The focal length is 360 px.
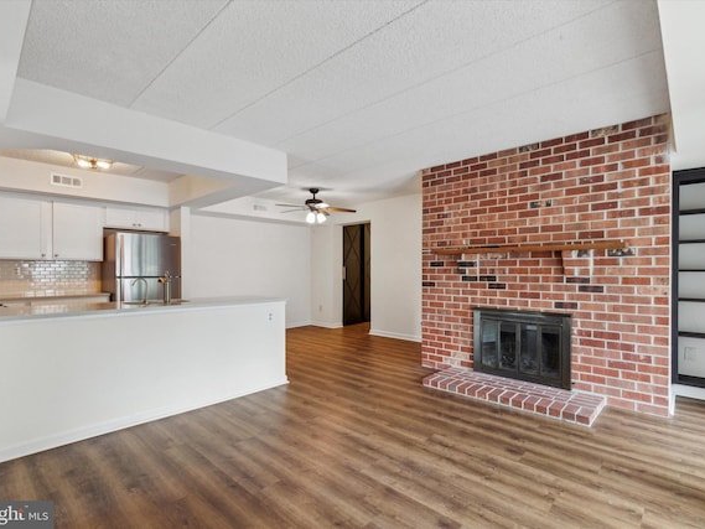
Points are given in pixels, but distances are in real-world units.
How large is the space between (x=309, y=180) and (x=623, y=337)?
3967 mm

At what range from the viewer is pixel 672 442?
2449 millimetres

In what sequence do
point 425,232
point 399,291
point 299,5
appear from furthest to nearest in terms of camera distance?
point 399,291 > point 425,232 > point 299,5

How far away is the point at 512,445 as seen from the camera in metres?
2.48

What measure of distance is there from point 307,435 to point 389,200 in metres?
4.54

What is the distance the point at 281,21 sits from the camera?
5.94 feet

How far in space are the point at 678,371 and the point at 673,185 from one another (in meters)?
1.75

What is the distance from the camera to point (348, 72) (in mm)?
2267

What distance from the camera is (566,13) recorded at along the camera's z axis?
170cm

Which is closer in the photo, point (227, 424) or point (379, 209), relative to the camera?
point (227, 424)

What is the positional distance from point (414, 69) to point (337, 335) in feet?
16.8

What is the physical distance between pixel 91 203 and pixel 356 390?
14.0ft

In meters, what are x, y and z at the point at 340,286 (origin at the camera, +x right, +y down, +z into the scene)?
(-0.25, 0.47, 7.59)

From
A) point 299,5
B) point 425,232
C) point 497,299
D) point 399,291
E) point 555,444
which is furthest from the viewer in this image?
point 399,291

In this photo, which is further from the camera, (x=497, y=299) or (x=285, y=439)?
(x=497, y=299)

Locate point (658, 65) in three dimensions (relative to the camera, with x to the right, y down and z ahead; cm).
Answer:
(184, -120, 211)

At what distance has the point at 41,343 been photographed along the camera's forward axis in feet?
8.61

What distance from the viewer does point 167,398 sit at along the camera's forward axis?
318cm

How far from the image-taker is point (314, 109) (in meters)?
2.80

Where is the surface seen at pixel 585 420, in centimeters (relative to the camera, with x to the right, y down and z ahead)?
(181, 121, 274)

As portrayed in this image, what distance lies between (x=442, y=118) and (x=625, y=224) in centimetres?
181

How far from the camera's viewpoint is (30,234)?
4.50 meters

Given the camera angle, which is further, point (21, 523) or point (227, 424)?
point (227, 424)
